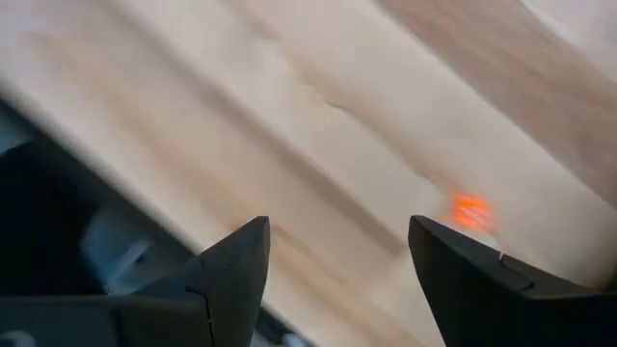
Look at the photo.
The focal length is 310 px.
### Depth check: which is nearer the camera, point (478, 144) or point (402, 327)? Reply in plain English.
Of point (478, 144) and point (402, 327), the lower depth value goes to point (478, 144).

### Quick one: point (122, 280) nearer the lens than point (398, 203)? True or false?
false

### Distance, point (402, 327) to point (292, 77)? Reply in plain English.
Straight-line distance, point (402, 327) to point (292, 77): 6.9 inches.

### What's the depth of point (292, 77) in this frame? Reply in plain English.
Along the camera's viewing axis, point (292, 77) is 7.3 inches out.

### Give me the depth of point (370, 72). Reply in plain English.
In camera coordinates, point (370, 72) has a depth of 7.0 inches.

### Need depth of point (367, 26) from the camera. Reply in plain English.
Point (367, 26) lies at roughly 6.8 inches from the camera.

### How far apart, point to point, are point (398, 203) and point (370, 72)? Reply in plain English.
The vector from point (398, 203) to point (370, 72) has a length of 3.1 inches.

